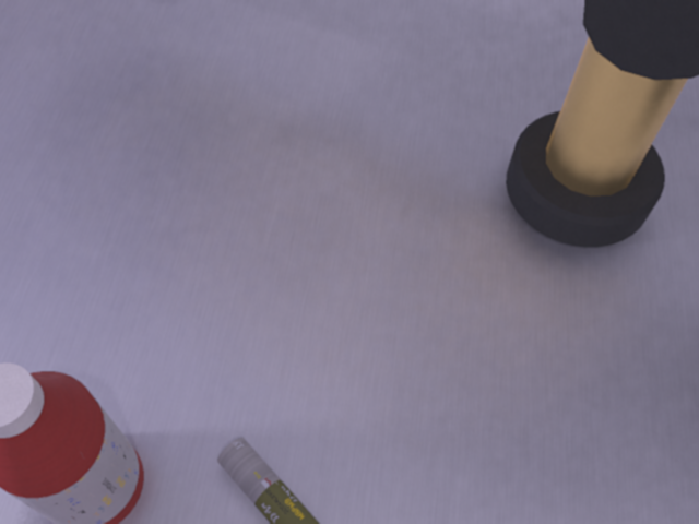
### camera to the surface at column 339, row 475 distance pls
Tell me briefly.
The depth is 44 centimeters.

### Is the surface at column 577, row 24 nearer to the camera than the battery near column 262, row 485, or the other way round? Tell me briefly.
It looks like the battery near column 262, row 485 is nearer.

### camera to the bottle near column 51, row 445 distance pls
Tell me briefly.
The camera is 33 centimeters from the bottle near column 51, row 445.

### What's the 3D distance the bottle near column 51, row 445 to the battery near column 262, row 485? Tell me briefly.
About 13 centimeters apart.

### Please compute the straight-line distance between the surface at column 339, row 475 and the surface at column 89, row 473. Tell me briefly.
15 centimeters or so.

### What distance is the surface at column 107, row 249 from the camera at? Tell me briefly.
It's roughly 53 centimeters from the lens.

